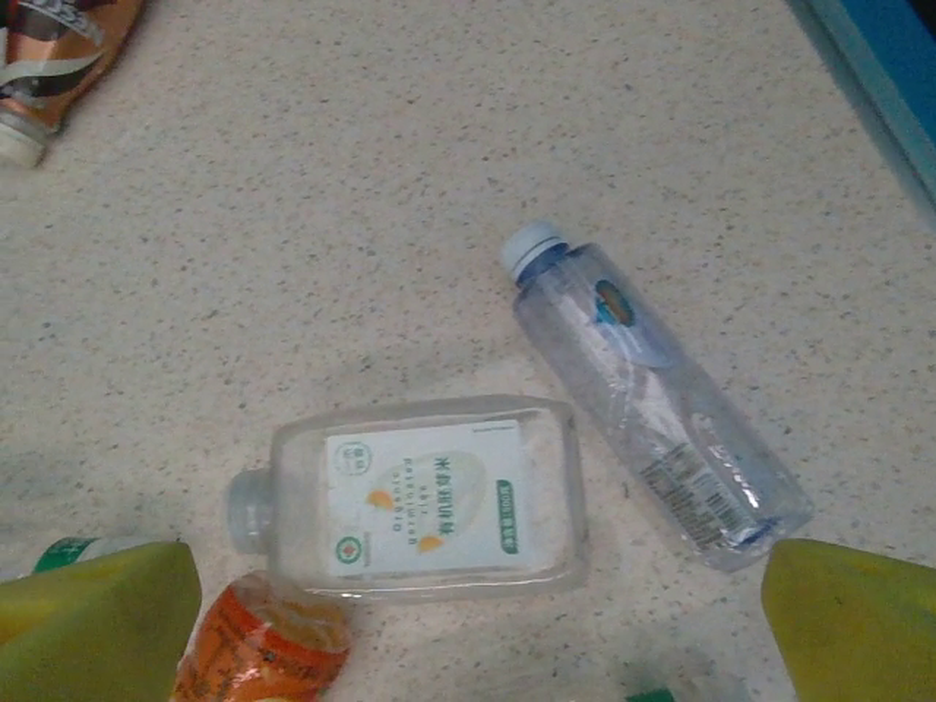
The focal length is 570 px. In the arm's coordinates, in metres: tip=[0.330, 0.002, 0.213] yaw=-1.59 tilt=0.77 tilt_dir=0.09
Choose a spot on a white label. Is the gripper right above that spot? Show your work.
White label: pixel (417, 497)
Where the gripper would land: (516, 551)
Error right in the image ≈ -0.041 m
Error up in the image ≈ 0.022 m
Image right, in the arm's axes = (cos(yaw), sin(yaw)) = (cos(-1.59), sin(-1.59)) = (-0.019, -1.000)
Image up, in the arm's axes = (-sin(yaw), cos(yaw)) = (1.000, -0.019)
Move = error right × image right + error up × image up = -0.041 × (-0.019, -1.000) + 0.022 × (1.000, -0.019) = (0.023, 0.041) m
New position = tip + move = (0.330, 0.002) + (0.023, 0.041) = (0.353, 0.043) m
Distance to move = √(0.023² + 0.041²) = 0.047 m
Lined up (within 0.02 m)? 0.047 ≥ 0.02, so no
